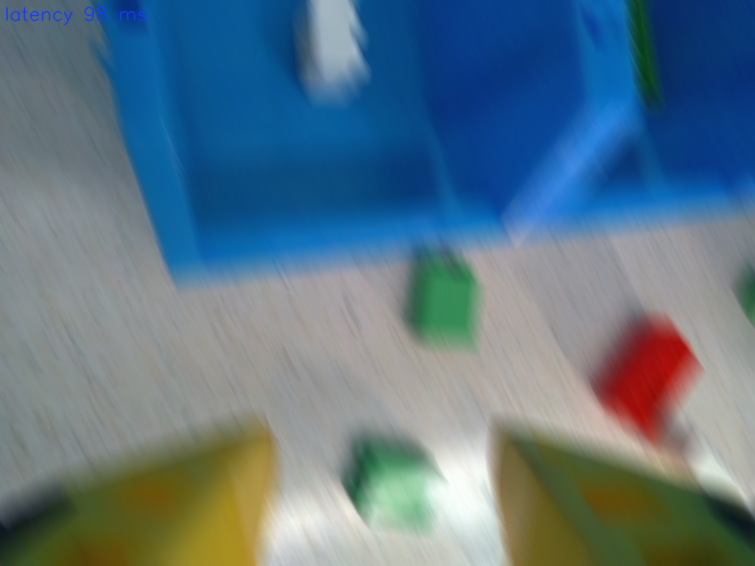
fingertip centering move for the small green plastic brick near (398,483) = 1cm to the right, 13cm down
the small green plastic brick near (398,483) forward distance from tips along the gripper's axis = 10cm
